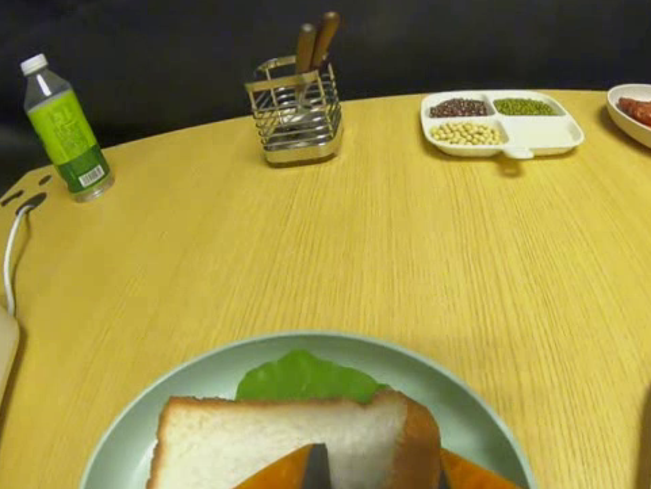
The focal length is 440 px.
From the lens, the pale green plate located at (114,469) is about 18 centimeters away.
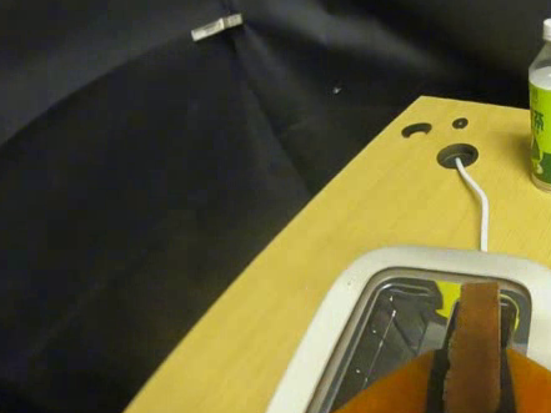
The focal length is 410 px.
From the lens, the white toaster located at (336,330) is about 18 centimeters away.
